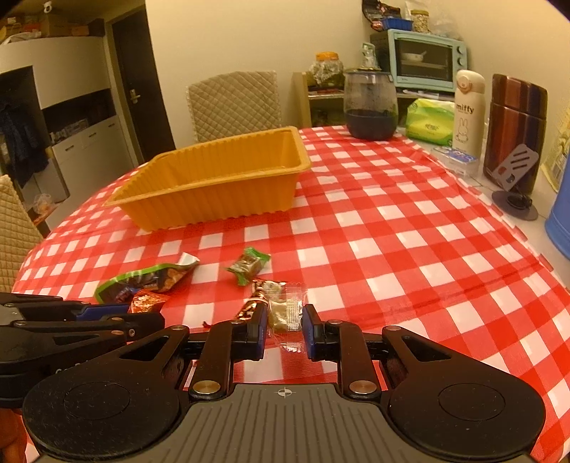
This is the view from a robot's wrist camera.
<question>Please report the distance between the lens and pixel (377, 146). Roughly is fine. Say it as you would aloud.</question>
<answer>five hundred twelve millimetres</answer>
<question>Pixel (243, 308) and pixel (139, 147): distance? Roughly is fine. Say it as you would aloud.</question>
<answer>three thousand five hundred thirty-nine millimetres</answer>
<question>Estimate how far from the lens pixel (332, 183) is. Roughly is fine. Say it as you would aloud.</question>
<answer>three hundred ninety-one millimetres</answer>
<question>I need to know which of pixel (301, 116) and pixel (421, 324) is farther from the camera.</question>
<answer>pixel (301, 116)</answer>
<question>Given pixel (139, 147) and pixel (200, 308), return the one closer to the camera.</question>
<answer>pixel (200, 308)</answer>
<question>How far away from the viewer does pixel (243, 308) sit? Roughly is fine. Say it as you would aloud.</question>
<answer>two hundred seventeen millimetres</answer>
